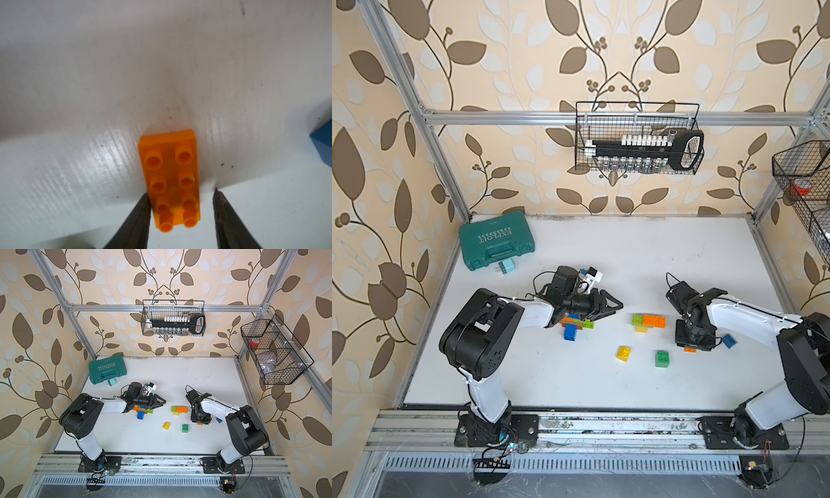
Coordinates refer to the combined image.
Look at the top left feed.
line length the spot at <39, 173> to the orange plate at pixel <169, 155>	3.1 inches
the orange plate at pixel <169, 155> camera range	3.1 inches
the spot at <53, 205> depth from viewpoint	3.9 inches
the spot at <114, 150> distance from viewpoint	3.5 inches
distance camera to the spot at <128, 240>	2.5 inches
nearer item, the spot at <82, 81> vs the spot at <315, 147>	the spot at <82, 81>
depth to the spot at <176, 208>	3.5 inches
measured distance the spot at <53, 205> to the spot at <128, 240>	2.6 inches
